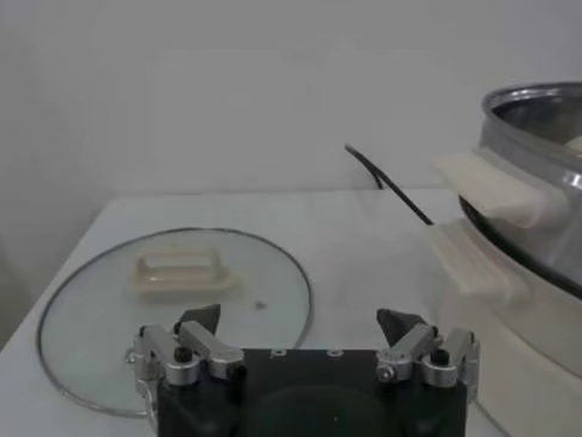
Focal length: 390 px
Operator: Roughly how far is pixel column 359, row 311 from pixel column 248, row 175 in the actual scene?
[A] 314 millimeters
[B] 668 millimeters
[C] 148 millimeters
Robot: [A]
Operator: Pixel column 427, row 81 — depth?
[A] 226 millimeters
[B] 365 millimeters
[C] 591 millimeters
[D] 958 millimeters
Robot: [C]
Operator: From where this photo was taken, how far away is pixel column 146, row 135?
[A] 1039 millimeters
[B] 596 millimeters
Robot: [B]
